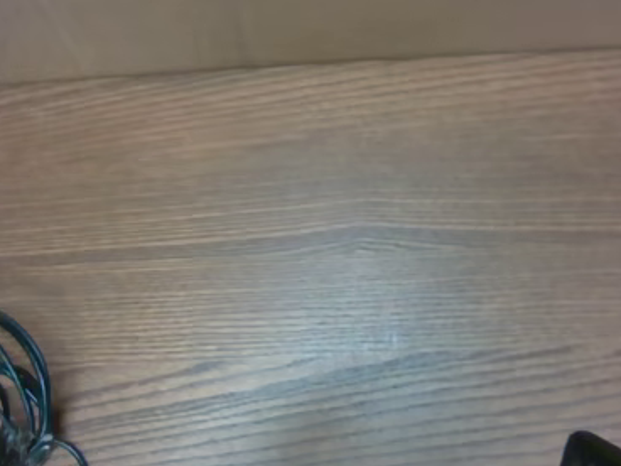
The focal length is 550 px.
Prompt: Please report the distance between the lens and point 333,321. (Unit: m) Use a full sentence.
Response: Relative to the camera, point 333,321 sits at a depth of 0.42 meters.

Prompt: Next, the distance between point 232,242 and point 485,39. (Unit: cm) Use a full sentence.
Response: In the real scene, point 232,242 and point 485,39 are separated by 27 centimeters, point to point.

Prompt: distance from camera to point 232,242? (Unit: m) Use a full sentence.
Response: In camera coordinates, point 232,242 has a depth of 0.44 meters.

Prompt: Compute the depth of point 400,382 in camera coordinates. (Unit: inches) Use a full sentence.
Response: The z-distance from the camera to point 400,382 is 16 inches.

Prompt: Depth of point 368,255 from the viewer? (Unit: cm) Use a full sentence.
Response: The range from the camera to point 368,255 is 43 centimeters.

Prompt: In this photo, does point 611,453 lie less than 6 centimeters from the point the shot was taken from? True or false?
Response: false

